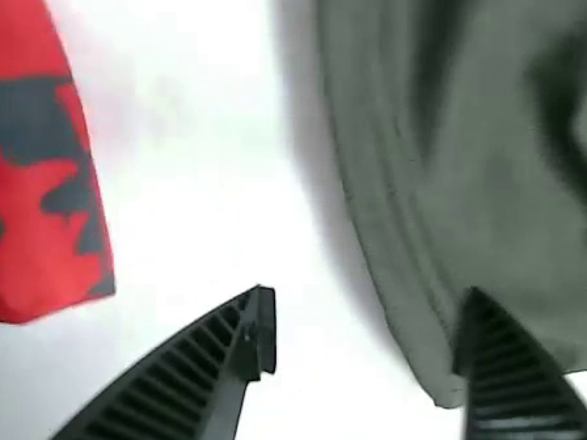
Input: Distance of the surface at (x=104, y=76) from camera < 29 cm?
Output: Yep.
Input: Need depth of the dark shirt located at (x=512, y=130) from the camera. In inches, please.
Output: Roughly 6.3 in.
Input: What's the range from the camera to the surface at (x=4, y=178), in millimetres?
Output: Roughly 136 mm.
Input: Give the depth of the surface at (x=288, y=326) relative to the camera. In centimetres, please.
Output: Roughly 18.0 cm.
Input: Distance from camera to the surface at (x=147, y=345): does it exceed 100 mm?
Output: Yep.
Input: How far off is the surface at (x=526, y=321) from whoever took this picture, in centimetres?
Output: Roughly 18.3 cm.
